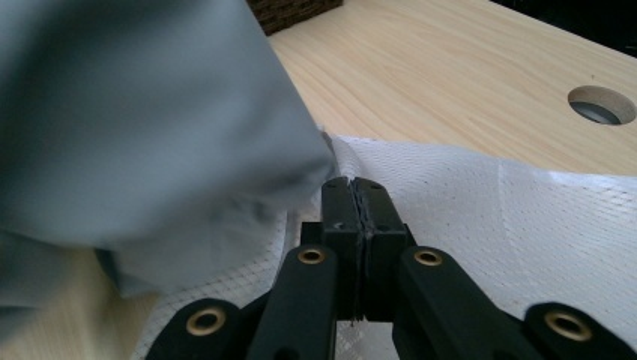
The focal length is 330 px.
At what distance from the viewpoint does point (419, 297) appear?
6.0 cm

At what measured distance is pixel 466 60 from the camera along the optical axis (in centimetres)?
32.0

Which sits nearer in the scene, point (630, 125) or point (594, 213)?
point (594, 213)

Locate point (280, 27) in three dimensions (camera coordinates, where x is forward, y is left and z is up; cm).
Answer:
(37.1, 4.3, 17.3)

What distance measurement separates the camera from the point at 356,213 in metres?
0.087

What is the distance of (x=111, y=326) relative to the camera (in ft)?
0.638

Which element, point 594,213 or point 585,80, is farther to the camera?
point 585,80

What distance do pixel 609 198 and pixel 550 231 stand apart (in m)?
0.048

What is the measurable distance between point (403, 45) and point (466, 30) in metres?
0.074

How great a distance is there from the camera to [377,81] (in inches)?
12.19

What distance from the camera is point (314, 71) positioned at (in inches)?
12.87

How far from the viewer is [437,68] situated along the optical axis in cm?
31.6

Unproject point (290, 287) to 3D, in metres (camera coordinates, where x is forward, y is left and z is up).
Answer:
(0.061, 0.005, -0.020)

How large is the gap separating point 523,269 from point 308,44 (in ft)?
0.957

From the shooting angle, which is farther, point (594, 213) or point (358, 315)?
point (594, 213)

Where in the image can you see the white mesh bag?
(528,225)

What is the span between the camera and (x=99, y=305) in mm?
202

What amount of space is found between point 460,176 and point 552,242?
66 mm
